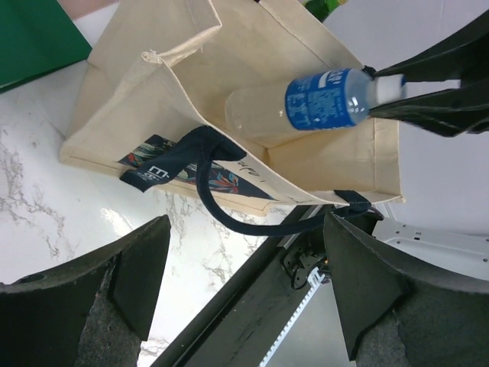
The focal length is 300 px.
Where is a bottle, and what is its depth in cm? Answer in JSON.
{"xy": [270, 115], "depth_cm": 35.0}
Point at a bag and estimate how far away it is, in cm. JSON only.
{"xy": [145, 95], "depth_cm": 21.4}
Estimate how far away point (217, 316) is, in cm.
48.0
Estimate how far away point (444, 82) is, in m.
0.320
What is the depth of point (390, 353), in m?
0.080
